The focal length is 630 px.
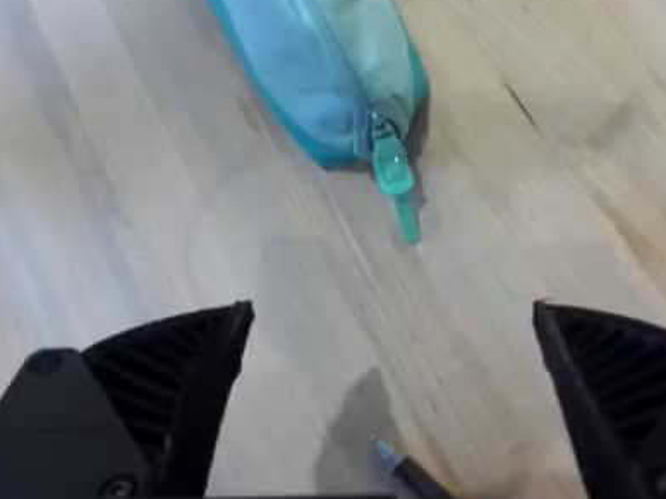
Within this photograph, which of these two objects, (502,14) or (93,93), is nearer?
(502,14)

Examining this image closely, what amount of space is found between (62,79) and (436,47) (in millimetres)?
246

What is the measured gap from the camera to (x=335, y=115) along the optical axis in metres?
0.314

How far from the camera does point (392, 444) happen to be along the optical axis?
1.026 ft

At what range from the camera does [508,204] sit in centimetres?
32.4

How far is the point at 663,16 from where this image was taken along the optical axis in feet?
1.063

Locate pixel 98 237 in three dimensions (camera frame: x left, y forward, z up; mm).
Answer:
(140, 393, 7)

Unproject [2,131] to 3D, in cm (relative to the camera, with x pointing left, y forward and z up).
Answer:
(21.5, 43.3, 7.8)

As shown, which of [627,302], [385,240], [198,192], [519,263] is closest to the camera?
[627,302]

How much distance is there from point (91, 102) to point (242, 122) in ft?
0.353

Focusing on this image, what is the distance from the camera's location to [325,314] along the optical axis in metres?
0.340

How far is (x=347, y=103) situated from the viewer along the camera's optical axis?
0.306 metres

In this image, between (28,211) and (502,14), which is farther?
(28,211)

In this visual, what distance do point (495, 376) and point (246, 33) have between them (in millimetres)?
221

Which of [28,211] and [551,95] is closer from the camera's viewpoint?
[551,95]

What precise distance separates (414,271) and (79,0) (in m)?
0.300

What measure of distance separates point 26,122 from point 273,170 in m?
0.179

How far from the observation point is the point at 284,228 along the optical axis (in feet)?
1.178

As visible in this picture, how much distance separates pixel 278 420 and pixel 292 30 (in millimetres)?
198

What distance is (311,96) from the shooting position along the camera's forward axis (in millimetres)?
319

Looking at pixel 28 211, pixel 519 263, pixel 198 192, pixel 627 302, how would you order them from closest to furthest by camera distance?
pixel 627 302 → pixel 519 263 → pixel 198 192 → pixel 28 211

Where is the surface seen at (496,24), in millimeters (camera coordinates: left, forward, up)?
(-93, 350, 127)

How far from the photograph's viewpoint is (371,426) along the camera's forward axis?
31.8cm
